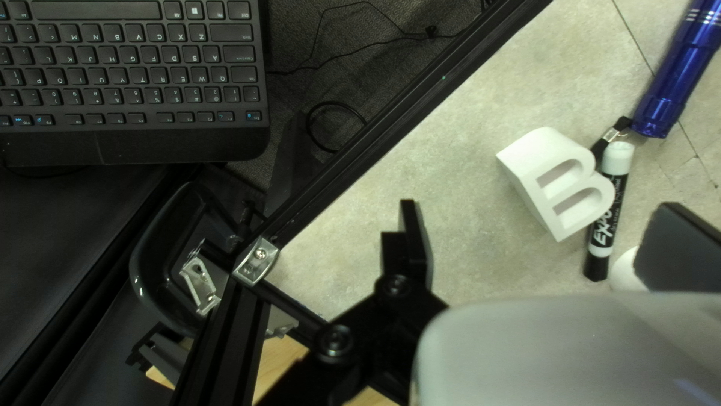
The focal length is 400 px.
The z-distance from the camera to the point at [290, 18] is 101.0 cm.
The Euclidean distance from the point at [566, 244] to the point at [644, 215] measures 6.5 cm.
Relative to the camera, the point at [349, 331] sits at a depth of 10.0 cm.
